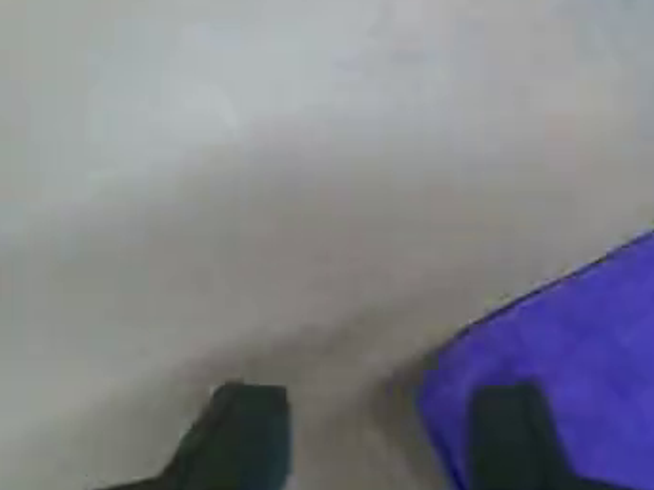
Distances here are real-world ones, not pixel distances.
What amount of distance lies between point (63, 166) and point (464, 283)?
13.0cm

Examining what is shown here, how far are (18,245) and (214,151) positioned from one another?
0.210 feet

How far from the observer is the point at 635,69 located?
239 millimetres

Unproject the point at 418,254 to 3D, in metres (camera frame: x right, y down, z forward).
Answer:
(0.030, 0.003, 0.242)

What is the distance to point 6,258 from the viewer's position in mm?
236

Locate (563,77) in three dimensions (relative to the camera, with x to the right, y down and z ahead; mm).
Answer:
(80, -57, 238)

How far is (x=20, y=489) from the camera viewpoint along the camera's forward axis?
24.4cm

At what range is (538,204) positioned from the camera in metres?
0.24

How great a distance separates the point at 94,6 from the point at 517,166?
0.466 ft

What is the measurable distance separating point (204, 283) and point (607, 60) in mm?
152

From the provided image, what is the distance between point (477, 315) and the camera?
9.65 inches

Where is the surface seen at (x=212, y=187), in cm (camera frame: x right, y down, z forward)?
(-3.5, -1.8, 23.6)

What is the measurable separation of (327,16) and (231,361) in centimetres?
11.3

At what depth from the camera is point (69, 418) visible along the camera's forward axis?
9.53 inches

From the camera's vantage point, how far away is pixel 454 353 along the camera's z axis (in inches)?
9.53

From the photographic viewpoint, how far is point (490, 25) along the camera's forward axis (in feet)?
0.77

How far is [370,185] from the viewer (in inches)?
9.39

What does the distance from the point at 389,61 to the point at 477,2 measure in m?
0.04
